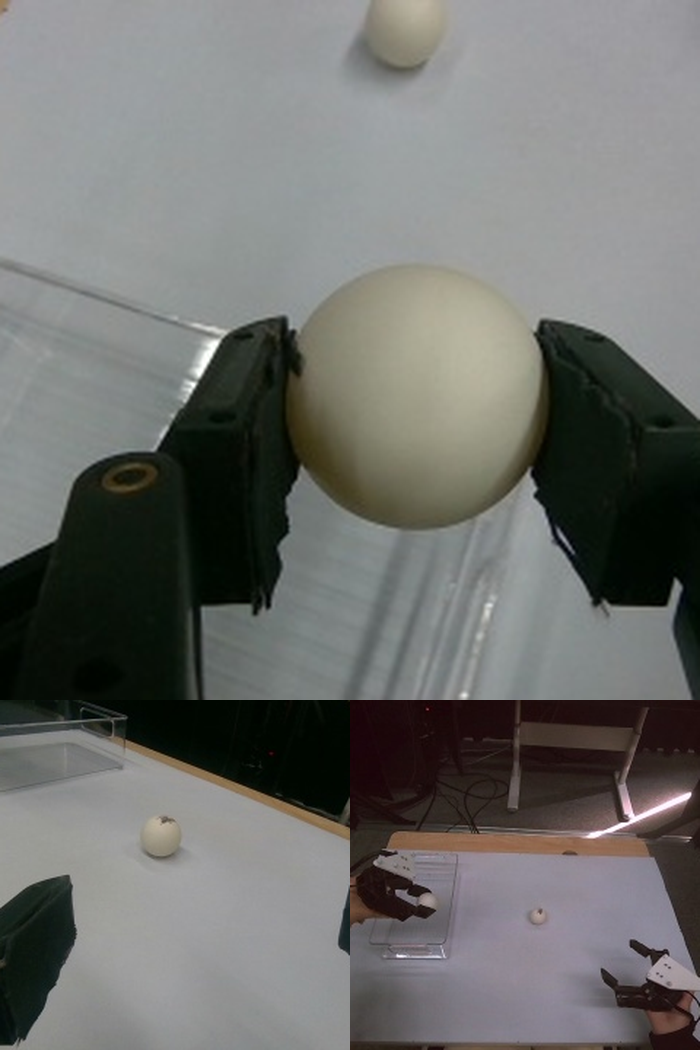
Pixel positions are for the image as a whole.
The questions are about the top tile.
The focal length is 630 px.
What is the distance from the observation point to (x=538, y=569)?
0.812 feet

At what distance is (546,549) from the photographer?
0.250 m

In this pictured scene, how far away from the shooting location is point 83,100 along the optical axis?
32.6cm

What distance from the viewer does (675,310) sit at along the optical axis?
0.919 ft

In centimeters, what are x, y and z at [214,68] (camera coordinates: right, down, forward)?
(-7.1, -14.8, 33.0)

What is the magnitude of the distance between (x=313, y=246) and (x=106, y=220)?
101 millimetres

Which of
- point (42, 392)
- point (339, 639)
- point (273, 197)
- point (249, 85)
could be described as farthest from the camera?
point (249, 85)

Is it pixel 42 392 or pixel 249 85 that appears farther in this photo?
pixel 249 85

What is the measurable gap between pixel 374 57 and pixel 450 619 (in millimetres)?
273

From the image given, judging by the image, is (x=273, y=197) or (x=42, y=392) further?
(x=273, y=197)

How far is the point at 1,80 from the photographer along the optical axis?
0.332m

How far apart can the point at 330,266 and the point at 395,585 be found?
0.140 metres

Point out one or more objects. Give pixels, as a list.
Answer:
- white ball (415, 395)

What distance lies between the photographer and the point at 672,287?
284mm

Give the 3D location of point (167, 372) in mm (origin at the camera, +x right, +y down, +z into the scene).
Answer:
(-80, 10, 278)

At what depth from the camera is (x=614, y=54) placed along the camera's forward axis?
12.80 inches

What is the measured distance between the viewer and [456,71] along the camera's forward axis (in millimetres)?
325

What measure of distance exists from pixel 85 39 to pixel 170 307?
16.9 centimetres
